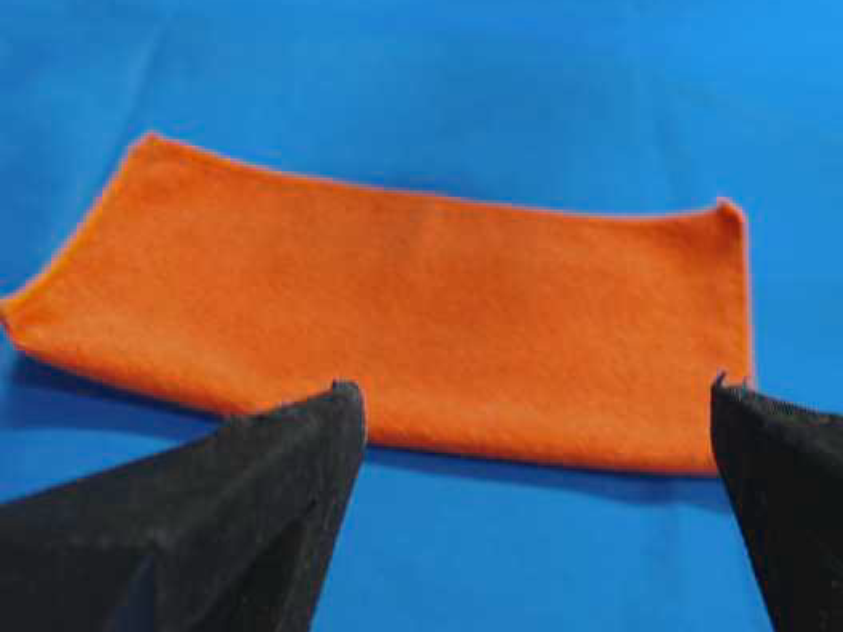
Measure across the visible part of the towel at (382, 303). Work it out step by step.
Physical span ≈ 29.9 cm
Opposite edges: (48, 266), (750, 344)
Span in the image = √((750 - 48)² + (344 - 266)²) = 706 px
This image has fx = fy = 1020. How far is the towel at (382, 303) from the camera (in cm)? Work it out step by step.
Distance from the camera = focal length × physical span / span in the image = 1020 × 29.9 / 706 = 43.2 cm
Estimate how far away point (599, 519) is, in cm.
37.5
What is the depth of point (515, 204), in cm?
49.6
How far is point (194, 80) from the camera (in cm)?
55.0
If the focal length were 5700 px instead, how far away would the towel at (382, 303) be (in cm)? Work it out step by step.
Distance from the camera = focal length × physical span / span in the image = 5700 × 29.9 / 706 = 241.4 cm
